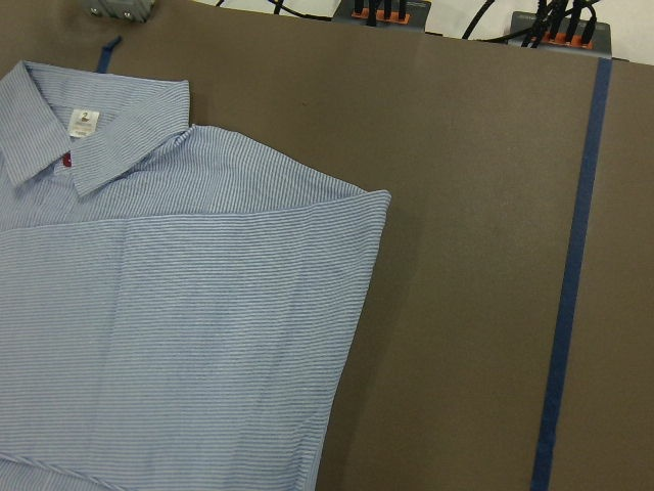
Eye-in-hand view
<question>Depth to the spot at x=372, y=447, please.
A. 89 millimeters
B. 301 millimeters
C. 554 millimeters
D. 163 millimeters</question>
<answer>B.</answer>
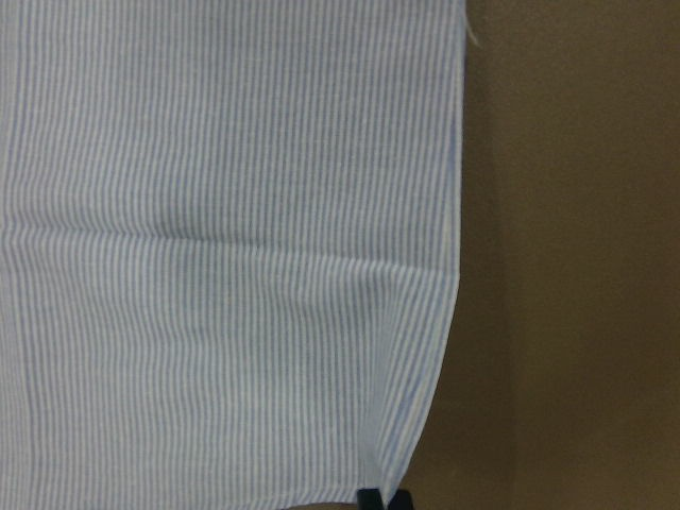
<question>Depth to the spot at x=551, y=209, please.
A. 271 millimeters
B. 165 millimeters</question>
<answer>B.</answer>
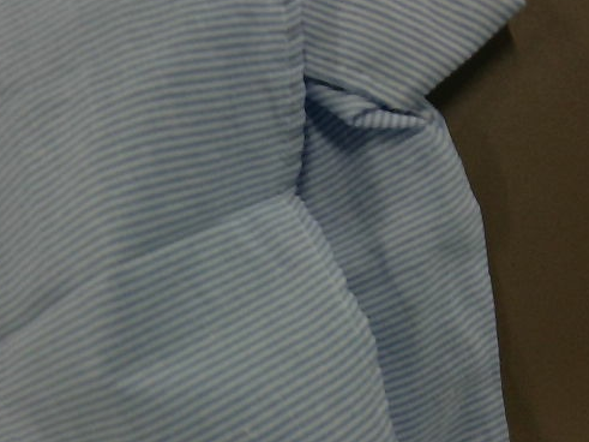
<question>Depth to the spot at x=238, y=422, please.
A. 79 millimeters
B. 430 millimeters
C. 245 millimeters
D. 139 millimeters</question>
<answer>D.</answer>
